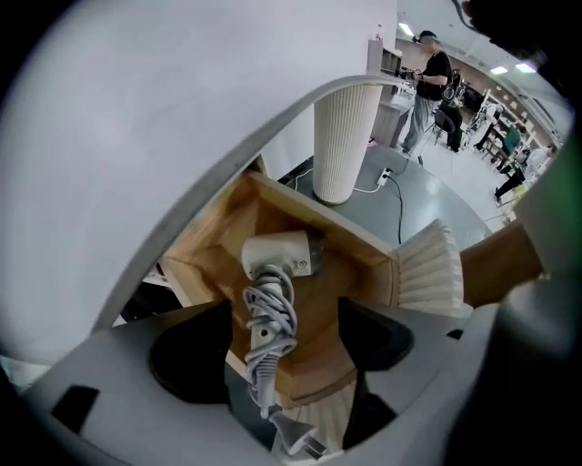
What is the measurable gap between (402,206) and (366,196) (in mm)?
264

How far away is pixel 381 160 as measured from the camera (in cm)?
95.1

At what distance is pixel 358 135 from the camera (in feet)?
1.43

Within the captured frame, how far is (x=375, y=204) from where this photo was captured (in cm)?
78.2

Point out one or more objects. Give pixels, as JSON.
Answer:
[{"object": "hair dryer", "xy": [274, 259]}, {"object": "drawer", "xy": [205, 240]}]

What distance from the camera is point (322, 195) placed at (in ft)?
2.50

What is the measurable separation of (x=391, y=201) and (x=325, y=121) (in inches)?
26.52

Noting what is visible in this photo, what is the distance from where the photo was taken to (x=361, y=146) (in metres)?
0.49

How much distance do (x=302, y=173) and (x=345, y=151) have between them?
519 millimetres

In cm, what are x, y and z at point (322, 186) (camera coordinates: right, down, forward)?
(17.3, -25.2, 70.5)

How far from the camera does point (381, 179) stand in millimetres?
838

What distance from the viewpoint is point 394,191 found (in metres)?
0.81

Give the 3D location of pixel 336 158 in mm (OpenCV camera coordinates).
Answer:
(200, -324, 541)

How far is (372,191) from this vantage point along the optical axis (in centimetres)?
82.5

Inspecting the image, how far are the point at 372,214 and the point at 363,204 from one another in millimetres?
85
